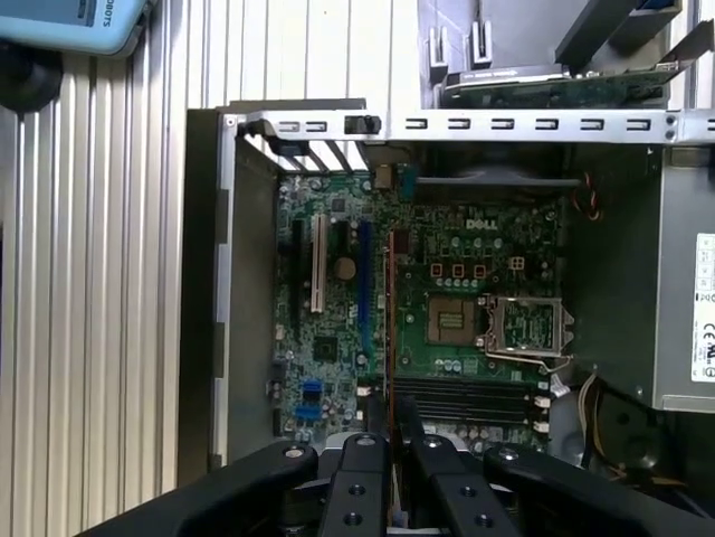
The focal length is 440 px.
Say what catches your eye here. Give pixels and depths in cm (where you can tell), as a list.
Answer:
- ram (388, 312)
- motherboard (457, 270): 37.7 cm

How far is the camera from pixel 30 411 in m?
0.46

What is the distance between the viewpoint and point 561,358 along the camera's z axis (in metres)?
0.36

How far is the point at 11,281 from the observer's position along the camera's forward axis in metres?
0.46

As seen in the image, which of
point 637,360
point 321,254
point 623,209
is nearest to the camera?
point 637,360

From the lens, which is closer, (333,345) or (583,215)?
(583,215)

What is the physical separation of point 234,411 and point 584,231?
0.978 ft

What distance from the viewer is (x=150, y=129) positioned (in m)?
0.43

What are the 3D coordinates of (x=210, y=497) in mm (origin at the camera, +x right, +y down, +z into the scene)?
(-30, 45, 88)

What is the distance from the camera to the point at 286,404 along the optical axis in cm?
40.3

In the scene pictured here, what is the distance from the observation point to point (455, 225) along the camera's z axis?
38.2 centimetres

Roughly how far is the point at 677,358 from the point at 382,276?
22.0 centimetres

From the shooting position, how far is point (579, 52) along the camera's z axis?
1.171 feet

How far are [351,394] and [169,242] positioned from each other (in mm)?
229

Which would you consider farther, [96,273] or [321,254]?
[96,273]

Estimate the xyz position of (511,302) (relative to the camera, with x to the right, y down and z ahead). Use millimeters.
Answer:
(130, 25, 374)

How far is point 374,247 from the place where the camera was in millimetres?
391

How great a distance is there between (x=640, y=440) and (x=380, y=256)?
0.896 feet
